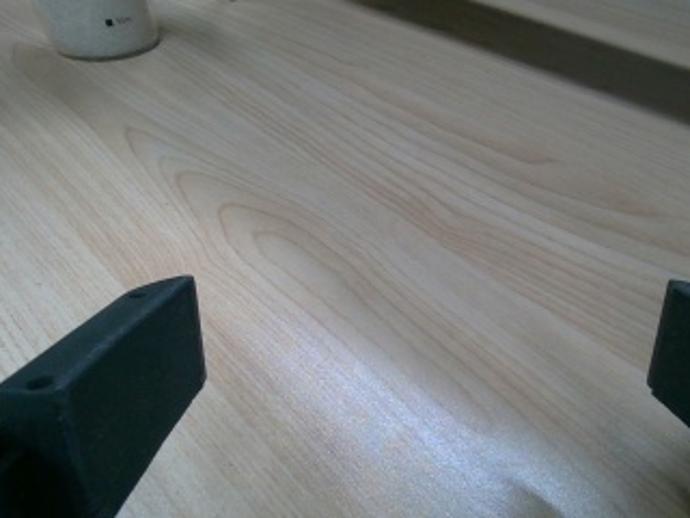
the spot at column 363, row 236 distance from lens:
251 millimetres
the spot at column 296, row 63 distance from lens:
397 millimetres
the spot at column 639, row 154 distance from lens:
313 millimetres
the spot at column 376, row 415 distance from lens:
180 millimetres
